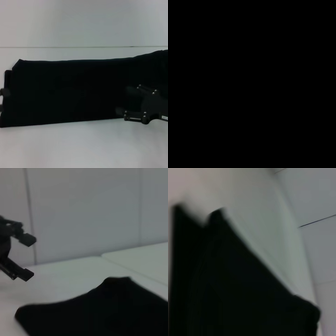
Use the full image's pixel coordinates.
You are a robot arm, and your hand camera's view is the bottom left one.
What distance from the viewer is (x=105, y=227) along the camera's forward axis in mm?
885

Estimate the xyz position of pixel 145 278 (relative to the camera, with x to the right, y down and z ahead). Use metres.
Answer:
(0.149, 0.065, 0.650)

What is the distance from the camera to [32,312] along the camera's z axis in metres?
0.487

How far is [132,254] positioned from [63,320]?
0.462m

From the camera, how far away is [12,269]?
20.69 inches

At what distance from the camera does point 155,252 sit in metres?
0.888

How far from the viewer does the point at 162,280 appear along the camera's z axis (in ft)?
2.070

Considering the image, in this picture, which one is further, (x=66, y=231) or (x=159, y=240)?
(x=159, y=240)

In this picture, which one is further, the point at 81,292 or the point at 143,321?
the point at 81,292

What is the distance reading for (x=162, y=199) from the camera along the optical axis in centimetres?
95.9

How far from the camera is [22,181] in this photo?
0.732 m

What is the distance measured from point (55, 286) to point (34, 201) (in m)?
0.267

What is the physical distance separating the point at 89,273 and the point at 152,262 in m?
0.200

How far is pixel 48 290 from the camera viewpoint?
607 mm

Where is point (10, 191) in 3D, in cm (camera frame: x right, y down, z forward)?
(-19.3, -16.0, 72.7)

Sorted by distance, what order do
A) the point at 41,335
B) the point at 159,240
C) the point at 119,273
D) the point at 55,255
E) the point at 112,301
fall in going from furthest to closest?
the point at 159,240 > the point at 55,255 > the point at 119,273 > the point at 112,301 > the point at 41,335

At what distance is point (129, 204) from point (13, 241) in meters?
0.398
